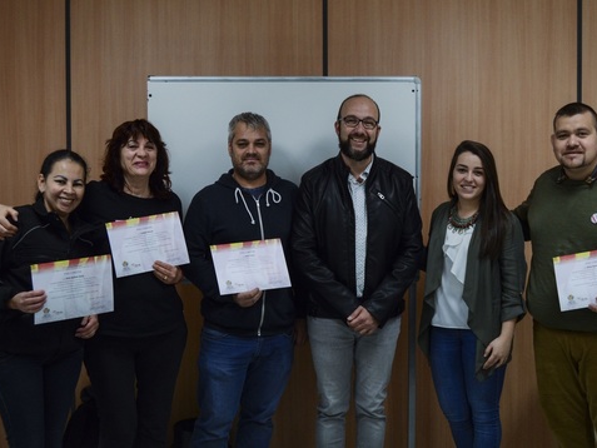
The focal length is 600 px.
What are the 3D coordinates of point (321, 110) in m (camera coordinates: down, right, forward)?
(-0.59, 0.12, 3.12)

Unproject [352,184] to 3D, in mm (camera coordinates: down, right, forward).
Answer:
(-172, 235, 2611)

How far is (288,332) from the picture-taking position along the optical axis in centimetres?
260

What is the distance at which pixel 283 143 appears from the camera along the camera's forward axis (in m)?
3.11

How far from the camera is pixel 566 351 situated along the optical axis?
2.41 m

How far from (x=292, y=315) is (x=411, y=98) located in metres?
1.30

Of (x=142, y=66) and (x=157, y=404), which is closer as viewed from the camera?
(x=157, y=404)

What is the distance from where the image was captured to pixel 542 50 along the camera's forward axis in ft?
11.0

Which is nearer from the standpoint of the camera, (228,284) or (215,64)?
(228,284)

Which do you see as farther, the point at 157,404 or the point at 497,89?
the point at 497,89

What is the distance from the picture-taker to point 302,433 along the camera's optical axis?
3457mm

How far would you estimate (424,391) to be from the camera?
3442 mm

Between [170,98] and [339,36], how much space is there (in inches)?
40.0

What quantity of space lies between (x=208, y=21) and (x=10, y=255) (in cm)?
181

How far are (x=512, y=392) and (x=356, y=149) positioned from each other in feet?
6.07

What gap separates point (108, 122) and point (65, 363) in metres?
1.58

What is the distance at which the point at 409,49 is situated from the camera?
3.38 meters

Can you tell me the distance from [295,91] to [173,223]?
42.6 inches

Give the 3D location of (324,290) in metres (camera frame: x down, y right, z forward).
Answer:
(0.28, 0.11, 2.47)

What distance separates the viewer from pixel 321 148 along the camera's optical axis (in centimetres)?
311

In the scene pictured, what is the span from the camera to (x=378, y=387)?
2.58m
